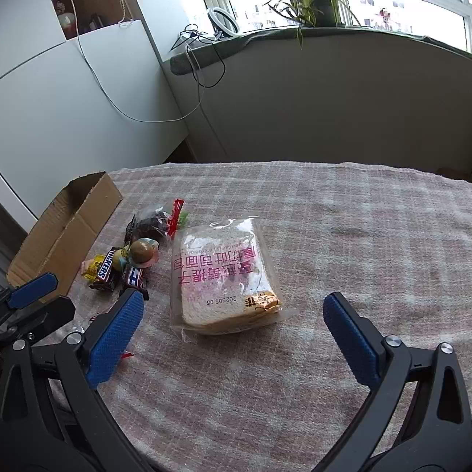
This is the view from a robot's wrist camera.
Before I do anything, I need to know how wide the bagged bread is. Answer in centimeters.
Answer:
9.0 cm
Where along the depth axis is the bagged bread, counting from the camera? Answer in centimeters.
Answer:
17.2 cm
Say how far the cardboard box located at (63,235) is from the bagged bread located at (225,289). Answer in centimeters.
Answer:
25.8 cm
